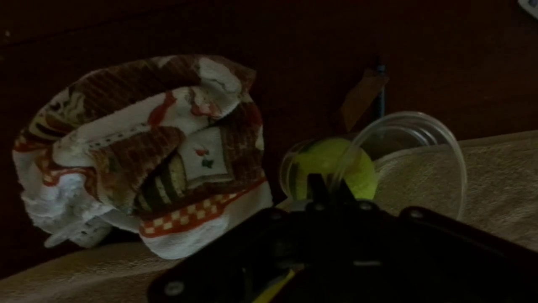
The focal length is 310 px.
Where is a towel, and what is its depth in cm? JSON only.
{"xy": [139, 148], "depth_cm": 22.1}
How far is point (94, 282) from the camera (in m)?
0.342
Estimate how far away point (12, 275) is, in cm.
35.3
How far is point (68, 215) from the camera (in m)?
0.281
